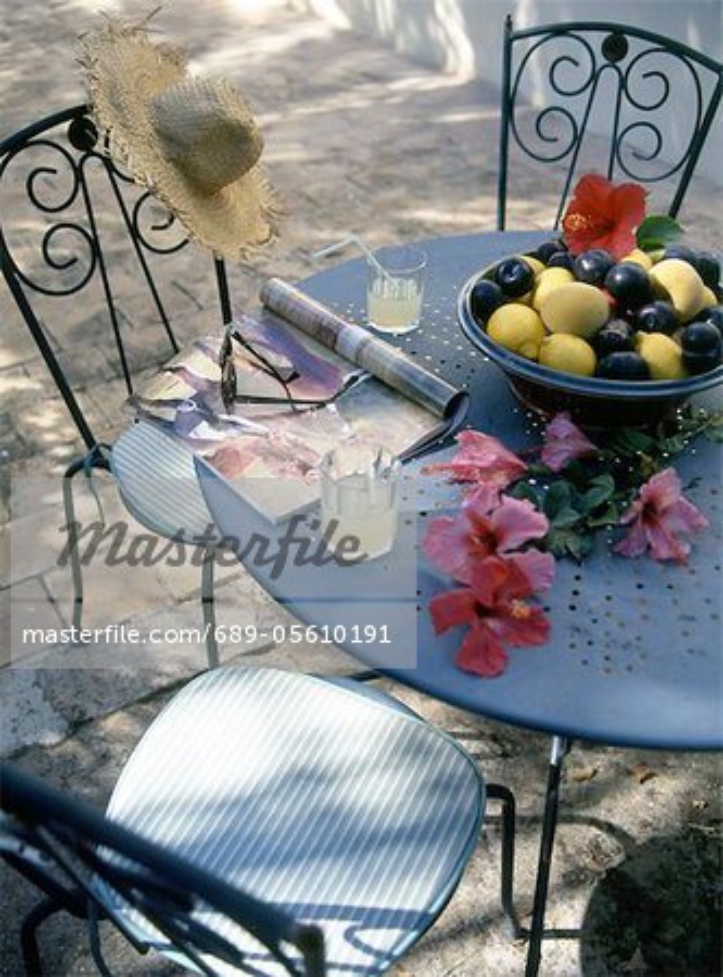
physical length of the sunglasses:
0.15 m.
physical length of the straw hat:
0.36 m.
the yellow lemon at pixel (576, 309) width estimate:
0.06 m.
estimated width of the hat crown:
0.15 m.
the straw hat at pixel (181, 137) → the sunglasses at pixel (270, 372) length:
0.38 m.
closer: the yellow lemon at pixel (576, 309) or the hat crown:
The yellow lemon.
